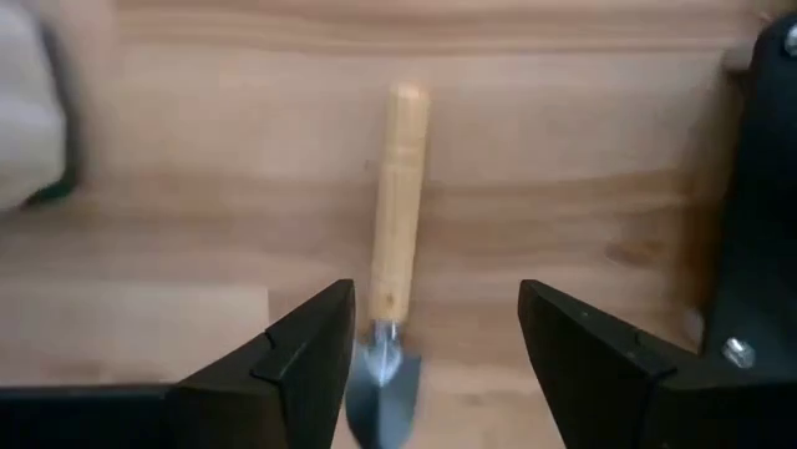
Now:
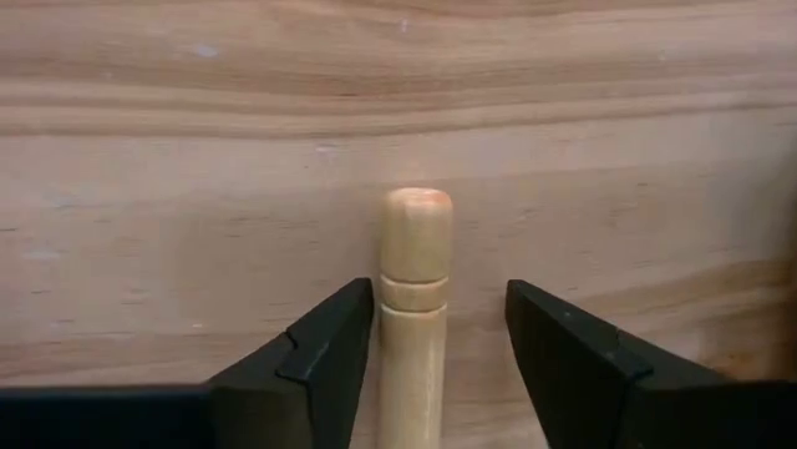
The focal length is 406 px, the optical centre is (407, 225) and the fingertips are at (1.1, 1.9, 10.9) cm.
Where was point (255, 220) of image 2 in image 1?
[308, 107]
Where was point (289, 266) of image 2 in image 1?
[327, 137]
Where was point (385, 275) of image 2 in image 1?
[385, 140]
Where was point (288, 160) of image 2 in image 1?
[332, 68]
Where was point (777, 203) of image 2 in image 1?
[686, 128]
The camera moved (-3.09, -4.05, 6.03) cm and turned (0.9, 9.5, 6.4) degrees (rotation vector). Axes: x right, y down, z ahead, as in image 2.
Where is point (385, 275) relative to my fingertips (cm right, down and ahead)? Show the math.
Match in image 1: (385, 140)
Lens distortion: small
Corrected for the turn = (385, 140) rotated by (-0.9, -9.5, -6.4) degrees = (307, 151)
Shift in y = 151 − 275 = -124 px
Pixels from centre = 151 − 225 = -74 px
Depth = (focal length × move down − pixels from centre × move ahead) / shift = (406 × (-4.05) − (-74) × 6.03) / (-124) = (-1644.3 − (-446.22)) / (-124) = -1198.08 / (-124) = 9.7 cm
Right of the camera = (x − centre x) × depth / focal length = (385 − 407) × 9.7 / 406 = -0.5 cm
Down from the camera = (y − centre y) × depth / focal length = (275 − 225) × 9.7 / 406 = 1.2 cm
From the fingertips = (right, down, depth) − fingertips = (-0.5, 1.2, 9.7) − (1.1, 1.9, 10.9) = (-1.6, -0.7, -1.2) cm
Would closing now pinch that exact spot? maybe
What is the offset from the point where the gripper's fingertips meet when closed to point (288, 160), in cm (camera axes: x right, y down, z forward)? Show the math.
Match in image 1: (332, 68)
Lens distortion: small
Corrected for the turn = (332, 68) rotated by (-0.9, -9.5, -6.4) degrees = (242, 81)
Shift in y = 81 − 160 = -79 px
Pixels from centre = 81 − 225 = -144 px
Depth = (focal length × move down − pixels from centre × move ahead) / shift = (406 × (-4.05) − (-144) × 6.03) / (-79) = (-1644.3 − (-868.32)) / (-79) = -775.98 / (-79) = 9.8 cm
Right of the camera = (x − centre x) × depth / focal length = (288 − 407) × 9.8 / 406 = -2.9 cm
Down from the camera = (y − centre y) × depth / focal length = (160 − 225) × 9.8 / 406 = -1.6 cm
From the fingertips = (right, down, depth) − fingertips = (-2.9, -1.6, 9.8) − (1.1, 1.9, 10.9) = (-4.0, -3.5, -1.1) cm
Would closing now pinch that exact spot? no
